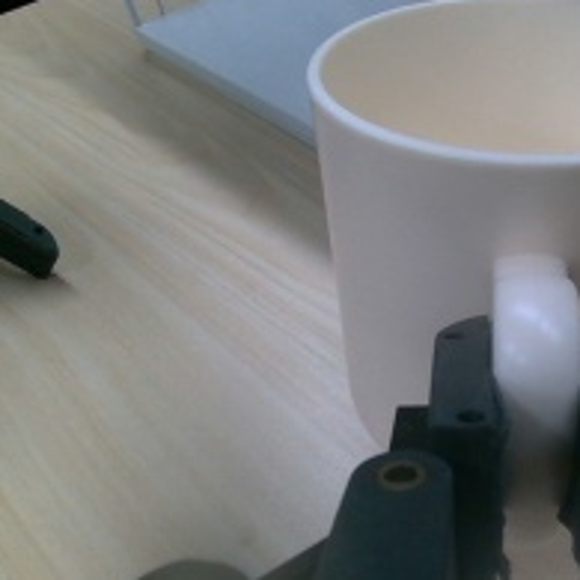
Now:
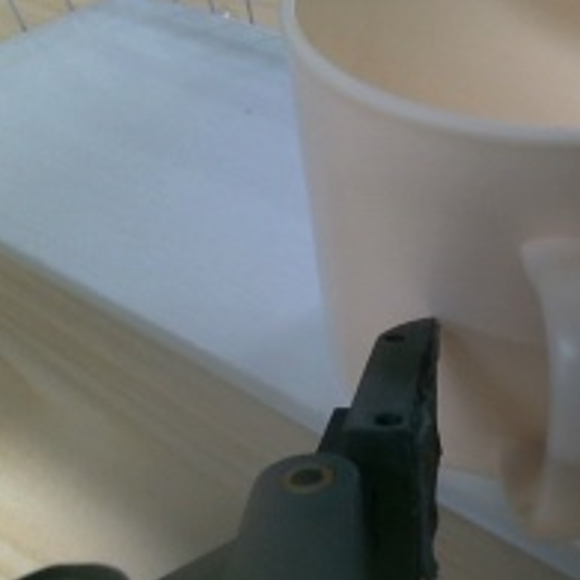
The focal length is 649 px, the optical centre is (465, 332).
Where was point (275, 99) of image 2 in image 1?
hidden
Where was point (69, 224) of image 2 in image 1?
[297, 92]
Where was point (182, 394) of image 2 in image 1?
hidden
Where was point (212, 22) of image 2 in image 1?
out of view
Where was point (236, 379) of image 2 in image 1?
hidden
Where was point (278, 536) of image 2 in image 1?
on the gripper
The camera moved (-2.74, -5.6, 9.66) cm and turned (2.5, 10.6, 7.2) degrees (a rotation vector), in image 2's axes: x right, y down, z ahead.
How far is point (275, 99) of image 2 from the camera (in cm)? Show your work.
In image 1: hidden, so can't triangulate
Depth by eye ≈ 26.1 cm
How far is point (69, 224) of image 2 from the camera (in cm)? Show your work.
In image 1: (297, 92)
Lens distortion: small
With the camera's turn undone = (297, 92) rotated by (-2.5, -10.6, -7.2) degrees = (135, 139)
Disparity in y = 139 - 224 = -85 px
Pixels from centre = 139 - 332 = -193 px
Depth = (focal length * move down - pixels from centre * move ahead) / disparity = (649 * (-5.6) - (-193) * 9.66) / (-85) = (-3634.4 - (-1864.38)) / (-85) = -1770.02 / (-85) = 20.8 cm
